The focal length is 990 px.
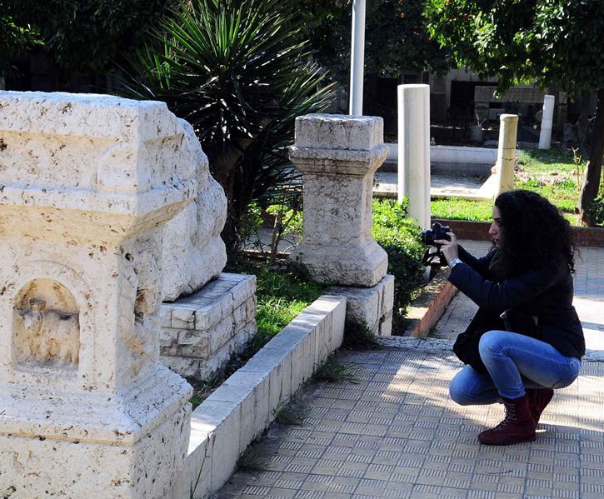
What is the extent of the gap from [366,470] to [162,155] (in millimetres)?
2103

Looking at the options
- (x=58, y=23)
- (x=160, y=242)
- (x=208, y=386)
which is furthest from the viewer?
(x=58, y=23)

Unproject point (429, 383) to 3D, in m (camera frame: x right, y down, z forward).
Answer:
(0.76, 0.81, 5.94)

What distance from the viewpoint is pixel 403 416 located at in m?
5.34

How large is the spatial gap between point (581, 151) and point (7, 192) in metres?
17.9

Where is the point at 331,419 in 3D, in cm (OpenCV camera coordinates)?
(15, 90, 524)

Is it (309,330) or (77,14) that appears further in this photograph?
(77,14)

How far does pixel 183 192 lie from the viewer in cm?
324

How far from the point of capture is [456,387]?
5.12 meters

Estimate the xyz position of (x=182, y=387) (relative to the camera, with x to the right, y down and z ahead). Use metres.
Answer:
(-0.43, 0.50, 3.56)

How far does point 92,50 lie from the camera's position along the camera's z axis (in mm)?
14072

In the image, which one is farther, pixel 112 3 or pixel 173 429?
pixel 112 3

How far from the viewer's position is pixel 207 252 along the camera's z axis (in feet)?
18.2

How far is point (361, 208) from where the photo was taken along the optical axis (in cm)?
691

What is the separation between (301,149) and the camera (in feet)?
22.4

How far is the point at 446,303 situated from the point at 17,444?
7.32 metres

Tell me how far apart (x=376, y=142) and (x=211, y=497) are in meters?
3.40

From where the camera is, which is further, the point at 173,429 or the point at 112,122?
the point at 173,429

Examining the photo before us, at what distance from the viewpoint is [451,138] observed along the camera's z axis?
26.3m

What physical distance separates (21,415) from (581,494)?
8.23 ft

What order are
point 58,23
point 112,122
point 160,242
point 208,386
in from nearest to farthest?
point 112,122
point 160,242
point 208,386
point 58,23

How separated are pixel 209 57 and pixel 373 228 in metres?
2.27

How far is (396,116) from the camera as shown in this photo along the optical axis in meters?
27.6
